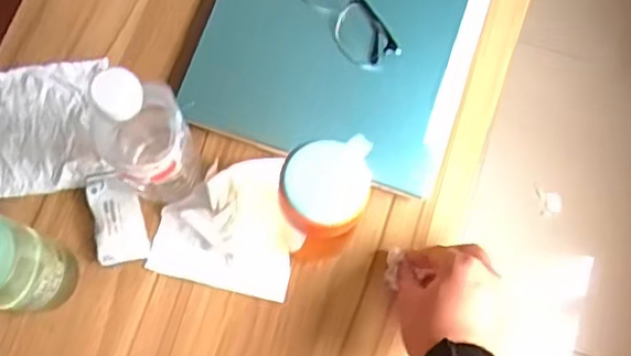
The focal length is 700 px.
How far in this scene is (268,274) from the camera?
64.5 centimetres

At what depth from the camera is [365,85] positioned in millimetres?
677

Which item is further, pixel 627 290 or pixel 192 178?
pixel 627 290

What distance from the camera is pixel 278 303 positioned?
2.112 ft

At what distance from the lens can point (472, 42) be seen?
27.01 inches

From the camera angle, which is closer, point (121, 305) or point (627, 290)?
point (121, 305)

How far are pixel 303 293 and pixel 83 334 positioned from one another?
20.3 centimetres

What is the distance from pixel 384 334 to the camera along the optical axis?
2.103ft

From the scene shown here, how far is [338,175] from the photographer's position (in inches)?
18.82

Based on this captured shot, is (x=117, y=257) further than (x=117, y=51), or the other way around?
(x=117, y=51)

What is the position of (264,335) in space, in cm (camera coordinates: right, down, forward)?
(-4.7, 14.3, 63.8)

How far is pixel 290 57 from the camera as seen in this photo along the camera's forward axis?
26.83 inches

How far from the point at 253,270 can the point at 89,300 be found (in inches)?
5.95

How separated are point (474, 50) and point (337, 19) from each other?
5.36 inches

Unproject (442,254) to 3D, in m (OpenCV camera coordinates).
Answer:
(0.105, 0.063, 0.588)

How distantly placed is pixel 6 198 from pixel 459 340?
1.418ft

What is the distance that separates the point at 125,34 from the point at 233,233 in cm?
23.4

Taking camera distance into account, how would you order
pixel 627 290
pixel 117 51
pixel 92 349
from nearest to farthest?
1. pixel 92 349
2. pixel 117 51
3. pixel 627 290

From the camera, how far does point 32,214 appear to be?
0.657m

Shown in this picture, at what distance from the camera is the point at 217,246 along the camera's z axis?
2.101ft

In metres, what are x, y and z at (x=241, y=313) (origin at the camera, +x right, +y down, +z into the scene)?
(-0.068, 0.124, 0.641)

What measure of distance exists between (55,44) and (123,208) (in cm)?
18.9

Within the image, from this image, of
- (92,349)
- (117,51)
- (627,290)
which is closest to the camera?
(92,349)
